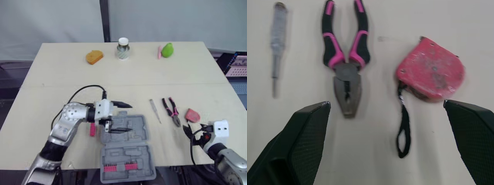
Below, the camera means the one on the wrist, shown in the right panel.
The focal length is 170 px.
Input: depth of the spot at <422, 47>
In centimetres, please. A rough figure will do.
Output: 17 cm
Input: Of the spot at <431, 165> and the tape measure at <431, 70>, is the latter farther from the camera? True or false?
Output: true
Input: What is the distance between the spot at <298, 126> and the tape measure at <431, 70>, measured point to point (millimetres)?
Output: 126 mm
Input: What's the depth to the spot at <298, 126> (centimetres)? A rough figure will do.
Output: 7 cm
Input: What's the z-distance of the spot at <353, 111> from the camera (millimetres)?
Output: 145 mm
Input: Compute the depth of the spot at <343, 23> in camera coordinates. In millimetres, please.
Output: 207 mm
